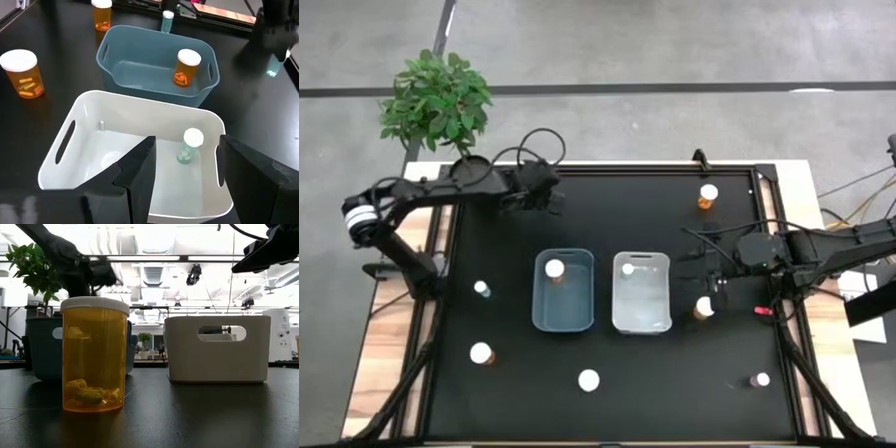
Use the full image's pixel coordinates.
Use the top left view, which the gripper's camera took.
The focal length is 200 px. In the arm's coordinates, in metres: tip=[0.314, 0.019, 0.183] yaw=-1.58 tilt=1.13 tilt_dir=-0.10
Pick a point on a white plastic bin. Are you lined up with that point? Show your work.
White plastic bin: at (86, 125)
Spot straight below the gripper: (158, 216)
Gap right in the image ~ -0.105 m
Gap up in the image ~ 0.118 m
Image right, in the arm's axes = (cos(yaw), sin(yaw)) = (cos(-1.58), sin(-1.58)) = (-0.009, -1.000)
Image up, in the arm's axes = (-sin(yaw), cos(yaw)) = (1.000, -0.009)
Move = gap right * image right + gap up * image up = -0.105 * (-0.009, -1.000) + 0.118 * (1.000, -0.009) = (0.119, 0.104) m
Target = tip + move = (0.314, 0.019) + (0.119, 0.104) = (0.433, 0.123) m
Length of the move = sqrt(0.119**2 + 0.104**2) = 0.158 m
Lined up (within 0.02 m)? 0.158 >= 0.02, so no
